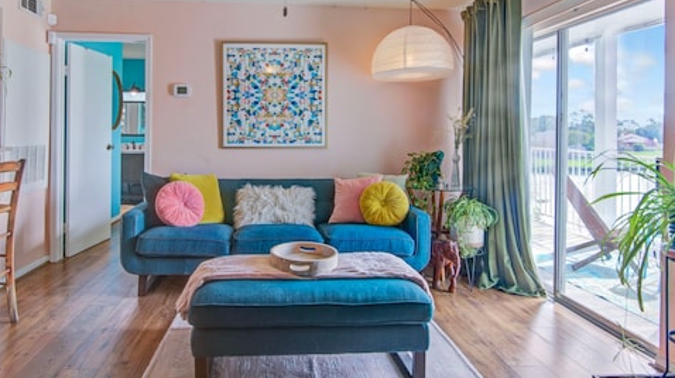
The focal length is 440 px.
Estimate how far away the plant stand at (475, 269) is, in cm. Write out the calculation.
Endpoints: (475, 249), (475, 287)
Actual size ≈ 30.9 cm
Apparent size = 287 − 249 = 38 px
Depth = focal length × actual size / apparent size = 440 × 30.9 / 38 = 357.8 cm
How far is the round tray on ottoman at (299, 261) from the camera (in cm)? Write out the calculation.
Endpoints: (270, 257), (338, 257)
Actual size ≈ 34.0 cm
Apparent size = 338 − 270 = 68 px
Depth = focal length × actual size / apparent size = 440 × 34.0 / 68 = 220.0 cm
